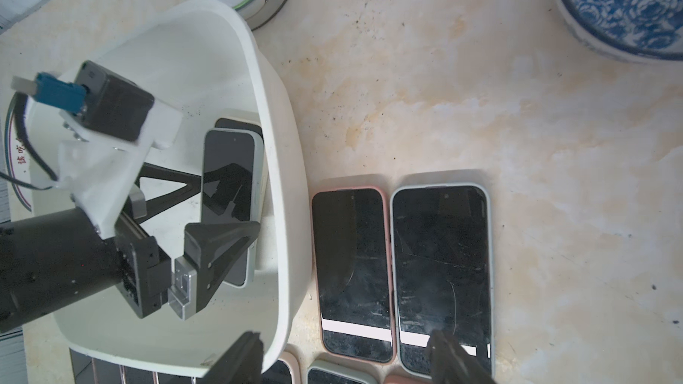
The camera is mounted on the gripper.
To line the hand up with the blue-and-white bowl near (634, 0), how far left or right, and how far up or down? In centimeters, please. -> 17.1 right, 11.5 up
fingers to the pink-cased phone near (361, 187) how far
In centimeters, please. Number only. -> 13.5
The blue-and-white bowl: how far in front of the fingers, along the direction the hand points? In centimeters, please. Number only. -> 12.2
